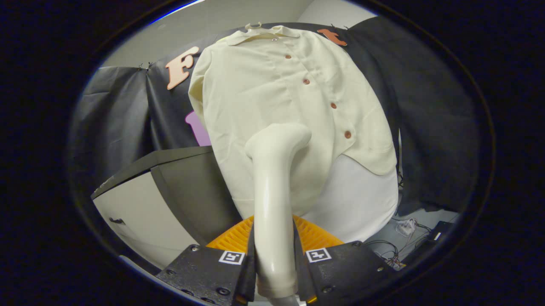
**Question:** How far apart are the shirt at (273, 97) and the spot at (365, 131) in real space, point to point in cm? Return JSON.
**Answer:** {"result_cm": 21.4}

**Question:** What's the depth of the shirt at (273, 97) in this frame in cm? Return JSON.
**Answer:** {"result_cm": 25.5}

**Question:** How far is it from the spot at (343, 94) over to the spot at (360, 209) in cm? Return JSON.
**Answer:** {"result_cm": 30.2}

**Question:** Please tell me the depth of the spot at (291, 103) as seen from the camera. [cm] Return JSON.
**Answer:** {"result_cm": 25.9}

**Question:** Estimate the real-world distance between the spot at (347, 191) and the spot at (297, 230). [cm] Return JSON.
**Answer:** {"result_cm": 20.6}

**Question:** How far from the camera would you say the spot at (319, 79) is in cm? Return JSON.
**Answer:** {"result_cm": 25.8}

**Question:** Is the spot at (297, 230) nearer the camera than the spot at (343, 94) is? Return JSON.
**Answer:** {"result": true}

